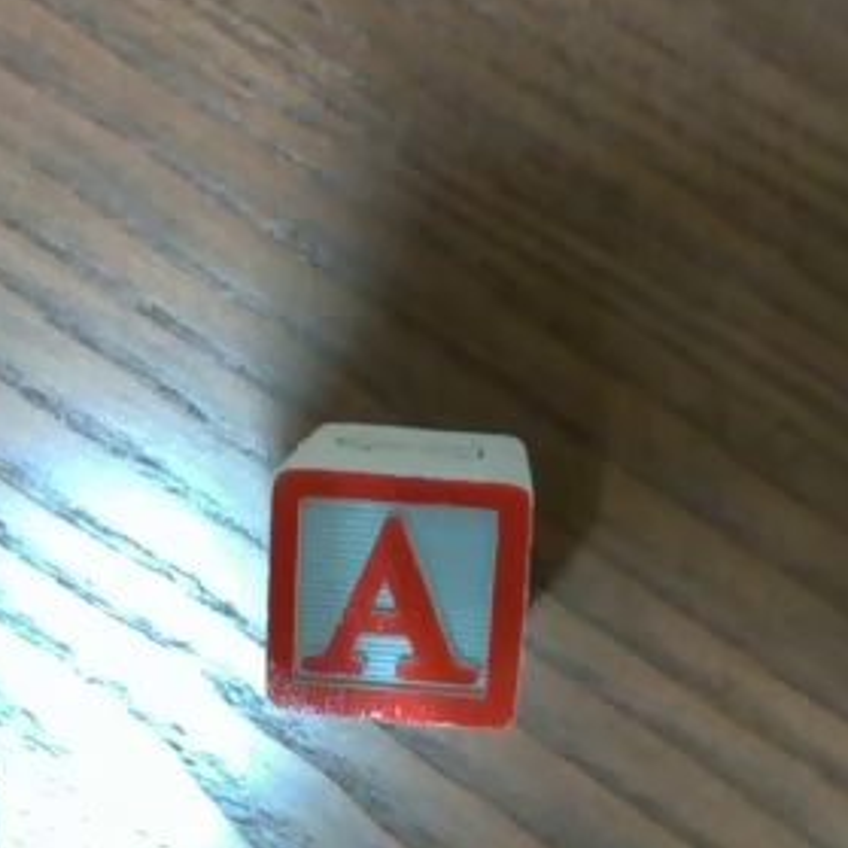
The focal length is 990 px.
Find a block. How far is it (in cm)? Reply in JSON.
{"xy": [402, 503], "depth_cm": 11.2}
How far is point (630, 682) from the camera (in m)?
0.146
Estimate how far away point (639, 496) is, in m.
0.141
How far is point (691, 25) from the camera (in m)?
0.131
